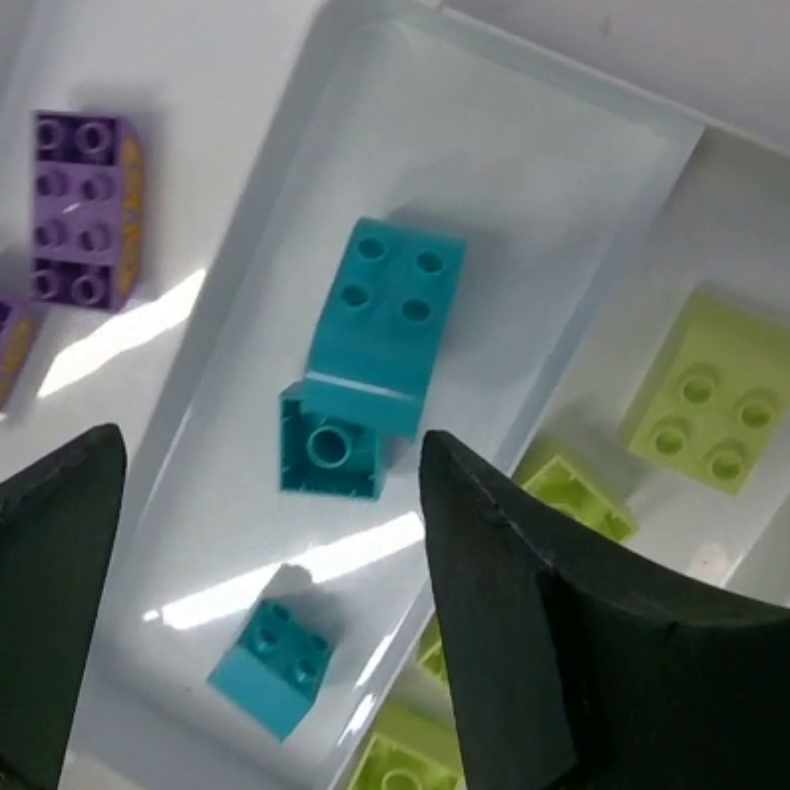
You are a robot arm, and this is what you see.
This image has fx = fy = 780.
Q1. How far does the white tray at pixel (305, 94) sit to either side of the jaws?
A1. It comes to 7mm right.

Q2. Compute the depth of the white tray at pixel (305, 94) in camera coordinates.
A2. Close to 225mm.

